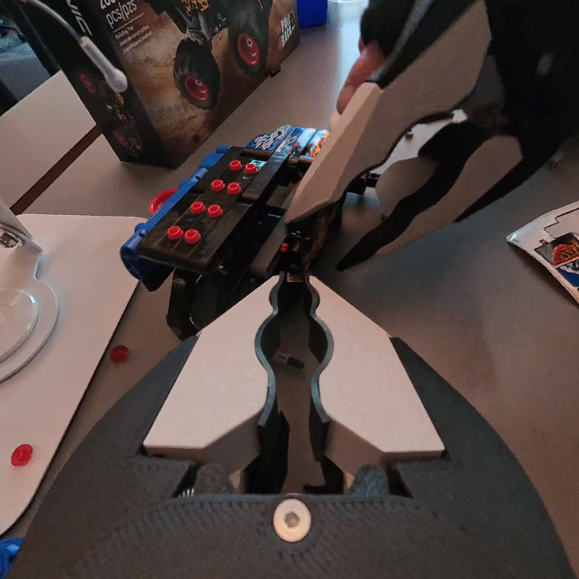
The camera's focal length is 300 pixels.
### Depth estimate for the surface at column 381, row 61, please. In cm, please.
Looking through the camera, the surface at column 381, row 61 is about 13.4cm away.

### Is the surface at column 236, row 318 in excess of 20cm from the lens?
no

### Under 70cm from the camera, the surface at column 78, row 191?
yes

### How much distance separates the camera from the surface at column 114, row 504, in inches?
Along the camera's viewing axis, the surface at column 114, row 504 is 2.1in out.

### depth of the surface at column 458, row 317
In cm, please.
In camera coordinates, the surface at column 458, row 317 has a depth of 17.9cm.

